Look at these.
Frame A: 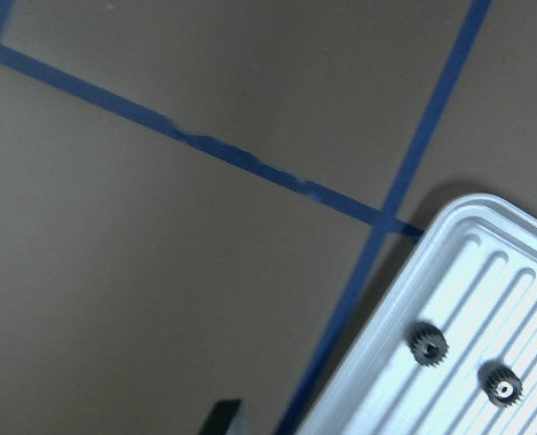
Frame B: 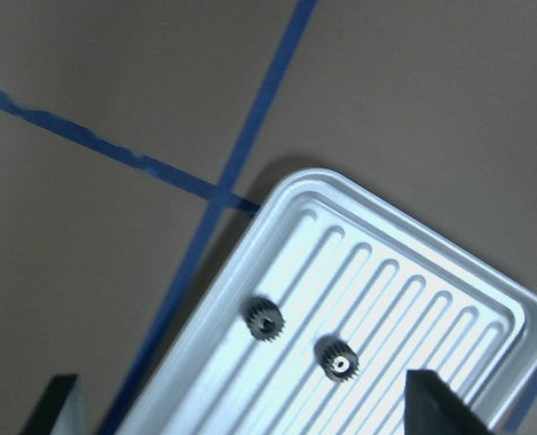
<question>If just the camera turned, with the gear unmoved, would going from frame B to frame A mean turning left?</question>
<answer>Yes</answer>
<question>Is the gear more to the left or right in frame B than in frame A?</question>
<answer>Left</answer>
